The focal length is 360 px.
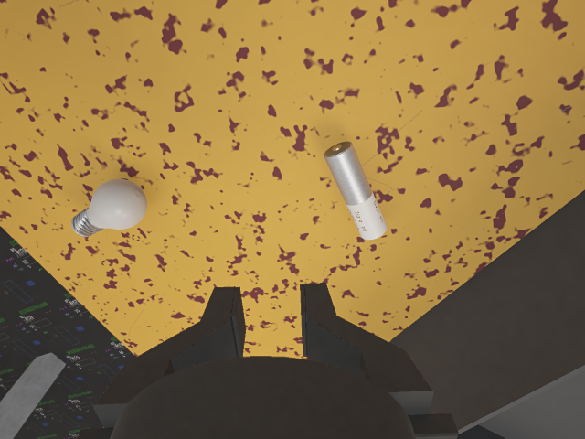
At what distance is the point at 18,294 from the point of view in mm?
1583

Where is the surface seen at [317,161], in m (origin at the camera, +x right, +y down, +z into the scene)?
(0.012, -0.029, 0.181)

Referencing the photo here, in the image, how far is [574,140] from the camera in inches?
6.39

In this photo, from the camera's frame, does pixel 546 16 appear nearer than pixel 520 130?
Yes

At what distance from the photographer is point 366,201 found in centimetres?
17.5

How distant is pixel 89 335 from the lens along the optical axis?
1.687 metres

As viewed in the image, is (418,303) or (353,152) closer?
(353,152)

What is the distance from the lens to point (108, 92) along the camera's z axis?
173mm

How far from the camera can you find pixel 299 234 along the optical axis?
206 millimetres

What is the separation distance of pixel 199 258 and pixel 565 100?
20.0 cm

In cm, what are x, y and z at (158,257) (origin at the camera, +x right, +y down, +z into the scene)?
(-8.3, 2.4, 22.6)

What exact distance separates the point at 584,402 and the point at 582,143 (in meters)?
0.201

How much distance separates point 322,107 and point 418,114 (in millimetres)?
43

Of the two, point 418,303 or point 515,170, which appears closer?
point 515,170

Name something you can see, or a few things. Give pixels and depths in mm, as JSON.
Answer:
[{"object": "bulb", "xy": [111, 208], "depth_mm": 178}, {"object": "battery", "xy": [356, 189], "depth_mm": 171}]

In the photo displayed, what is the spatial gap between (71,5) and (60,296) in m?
1.723

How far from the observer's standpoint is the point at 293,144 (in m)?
0.177

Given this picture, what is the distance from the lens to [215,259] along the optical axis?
22.2 centimetres
